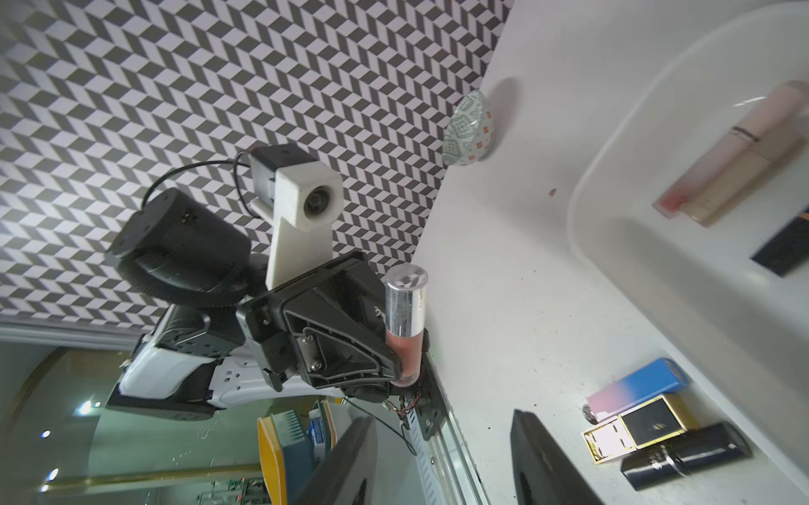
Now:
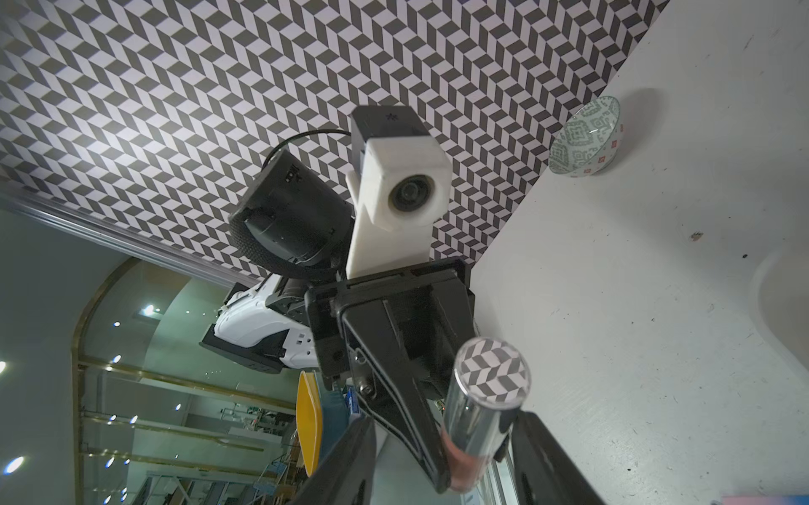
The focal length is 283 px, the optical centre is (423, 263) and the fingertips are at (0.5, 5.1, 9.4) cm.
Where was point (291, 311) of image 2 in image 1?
[182, 345]
